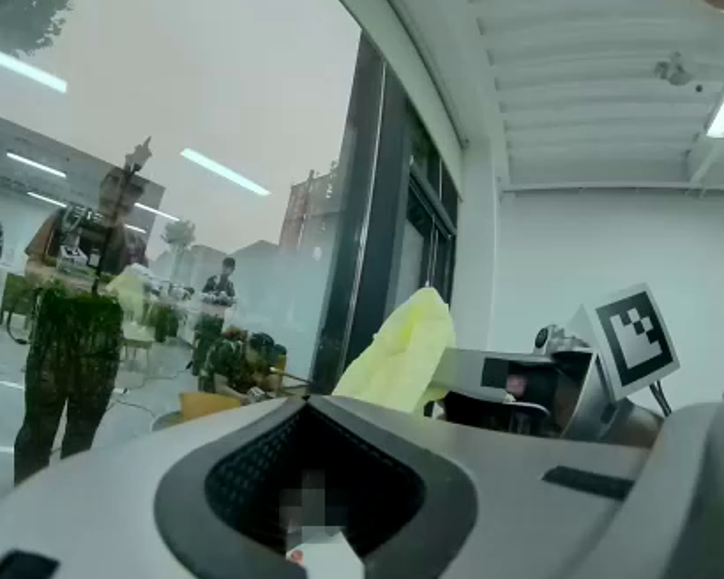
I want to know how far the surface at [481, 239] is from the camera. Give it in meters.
1.69 m
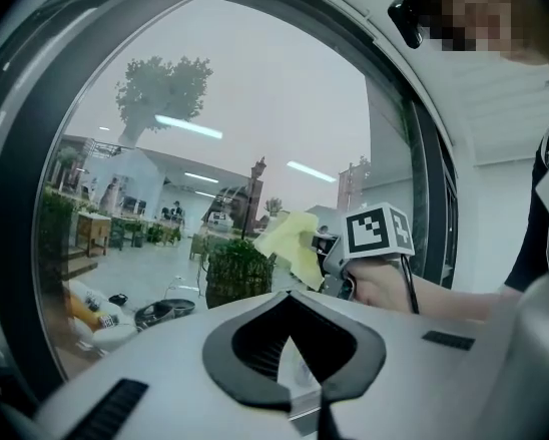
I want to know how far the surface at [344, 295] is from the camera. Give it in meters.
0.19 m
